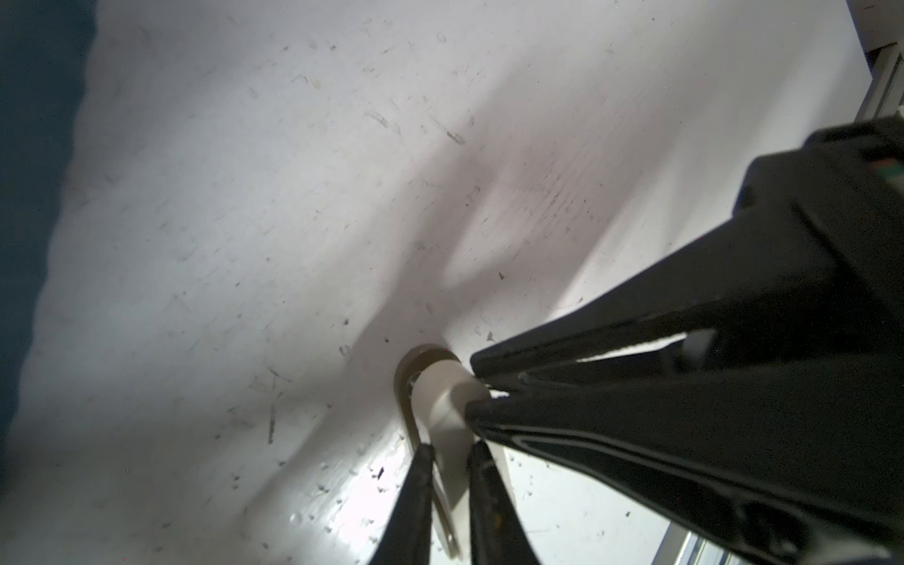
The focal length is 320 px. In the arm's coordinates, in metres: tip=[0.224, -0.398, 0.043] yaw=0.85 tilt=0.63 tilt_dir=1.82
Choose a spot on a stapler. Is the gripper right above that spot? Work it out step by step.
Stapler: pixel (440, 397)
Spot straight below the gripper: (447, 459)
Gap right in the image ≈ -0.002 m
Gap up in the image ≈ 0.018 m
Image right, in the arm's axes = (cos(yaw), sin(yaw)) = (cos(0.85), sin(0.85)) = (0.660, 0.751)
Image up, in the arm's axes = (-sin(yaw), cos(yaw)) = (-0.751, 0.660)
Move = gap right × image right + gap up × image up = -0.002 × (0.660, 0.751) + 0.018 × (-0.751, 0.660) = (-0.015, 0.010) m
New position = tip + move = (0.224, -0.398) + (-0.015, 0.010) = (0.209, -0.388) m
Distance to move = √((-0.015)² + 0.010²) = 0.018 m
Lined up (within 0.02 m)? 0.018 < 0.02, so yes
